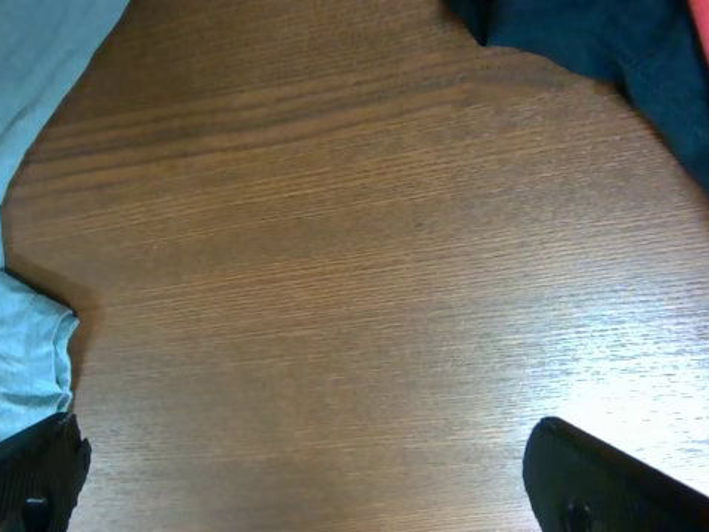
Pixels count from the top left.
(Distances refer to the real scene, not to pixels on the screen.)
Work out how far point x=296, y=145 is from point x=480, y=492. 22.4 cm
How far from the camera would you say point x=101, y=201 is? 25.5 cm
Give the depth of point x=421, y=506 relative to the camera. 29.0 cm
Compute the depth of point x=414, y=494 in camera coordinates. 28.8 cm
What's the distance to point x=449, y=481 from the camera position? 28.6 cm
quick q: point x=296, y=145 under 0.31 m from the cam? yes
